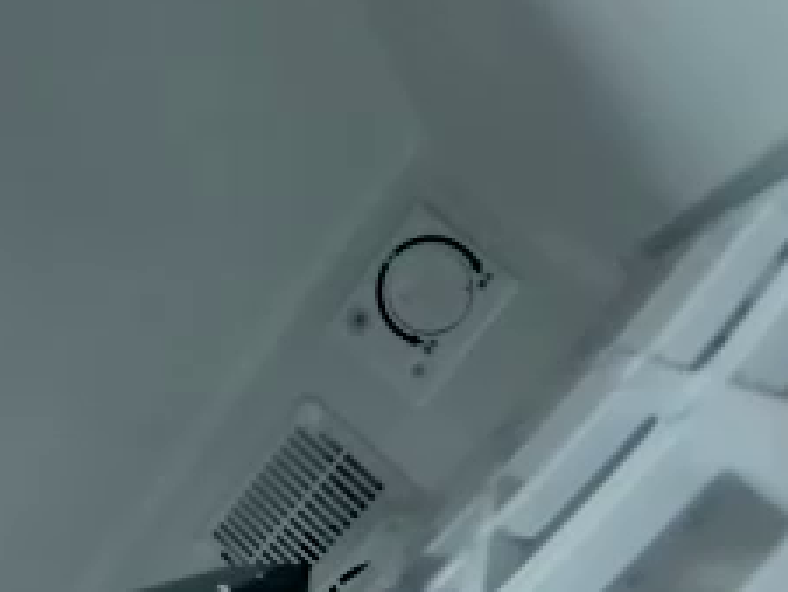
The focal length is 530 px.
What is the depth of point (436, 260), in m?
0.209
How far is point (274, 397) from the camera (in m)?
0.229
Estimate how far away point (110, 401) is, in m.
0.228
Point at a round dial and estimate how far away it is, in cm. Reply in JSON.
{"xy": [429, 288], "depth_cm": 21.0}
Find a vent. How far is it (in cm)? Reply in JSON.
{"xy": [302, 488], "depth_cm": 22.8}
